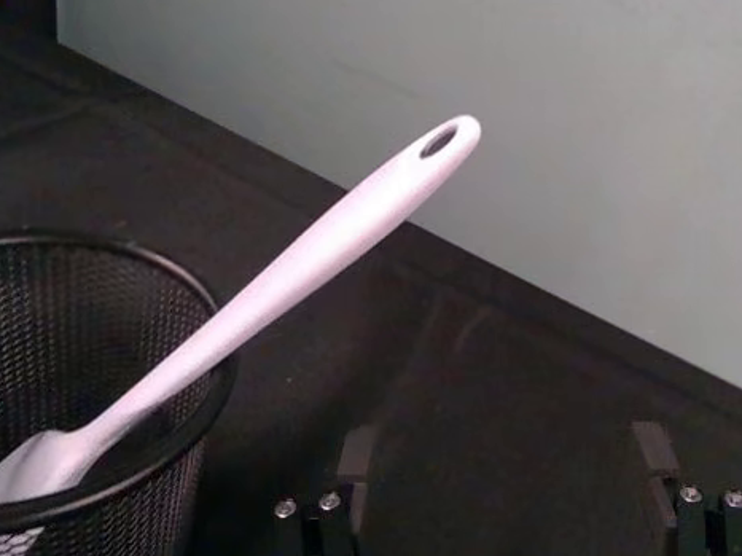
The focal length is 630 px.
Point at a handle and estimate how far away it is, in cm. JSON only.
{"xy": [386, 198], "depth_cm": 14.2}
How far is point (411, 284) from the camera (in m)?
0.364
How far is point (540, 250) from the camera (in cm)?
74.0
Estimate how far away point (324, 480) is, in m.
0.260
